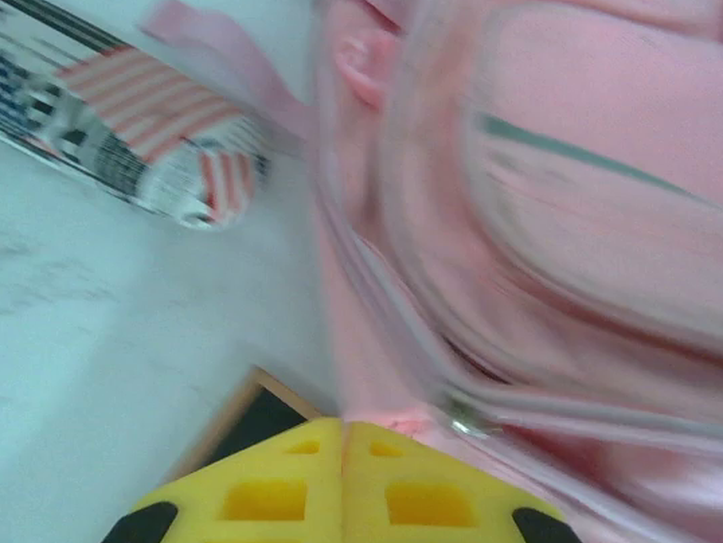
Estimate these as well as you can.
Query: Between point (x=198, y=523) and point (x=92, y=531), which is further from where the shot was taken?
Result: That's point (x=92, y=531).
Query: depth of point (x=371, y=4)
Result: 22.7 cm or so.
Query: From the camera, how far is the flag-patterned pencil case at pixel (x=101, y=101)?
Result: The flag-patterned pencil case at pixel (x=101, y=101) sits about 20.5 cm away.
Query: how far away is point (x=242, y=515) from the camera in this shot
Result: Roughly 7.2 cm from the viewpoint.
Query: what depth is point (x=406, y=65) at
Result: Maybe 19.8 cm.
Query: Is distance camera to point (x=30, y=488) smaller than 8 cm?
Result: no
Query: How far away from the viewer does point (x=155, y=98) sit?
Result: The camera is 21.5 cm from point (x=155, y=98).
